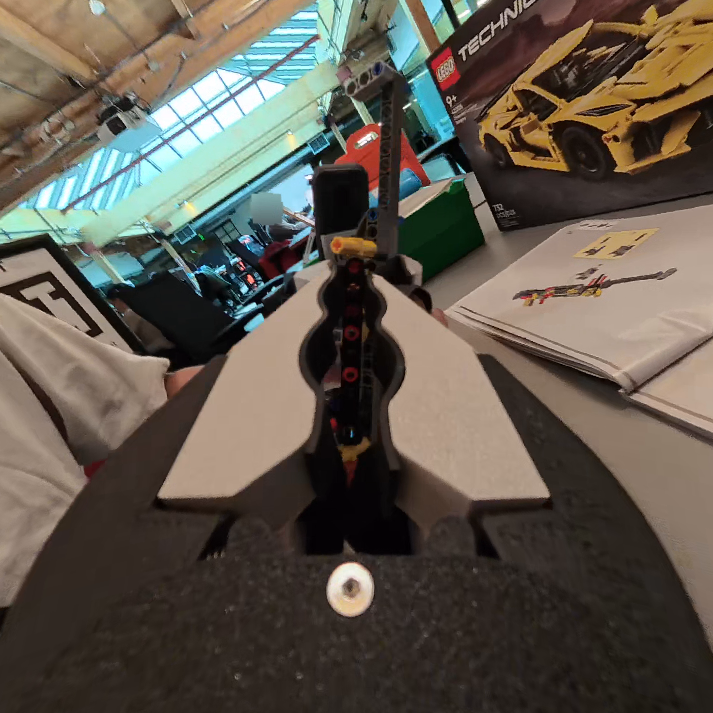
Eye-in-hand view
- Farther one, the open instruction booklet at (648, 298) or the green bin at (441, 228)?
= green bin
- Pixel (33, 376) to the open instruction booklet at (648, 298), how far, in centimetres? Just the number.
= 52.7
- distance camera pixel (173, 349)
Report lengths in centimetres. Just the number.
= 198.8
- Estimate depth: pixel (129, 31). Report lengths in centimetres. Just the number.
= 381.9
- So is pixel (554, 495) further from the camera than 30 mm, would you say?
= yep
